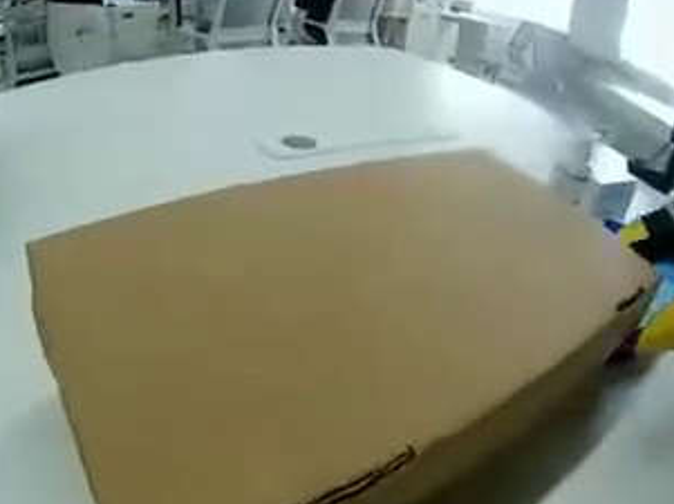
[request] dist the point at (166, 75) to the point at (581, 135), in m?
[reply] around 0.691 m
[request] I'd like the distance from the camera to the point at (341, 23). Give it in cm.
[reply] around 284.7 cm
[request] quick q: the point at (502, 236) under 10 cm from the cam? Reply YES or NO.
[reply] NO
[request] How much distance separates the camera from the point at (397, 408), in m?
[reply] around 0.132 m
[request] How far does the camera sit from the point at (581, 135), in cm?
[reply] around 35.6 cm
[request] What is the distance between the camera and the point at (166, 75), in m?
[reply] around 0.778 m
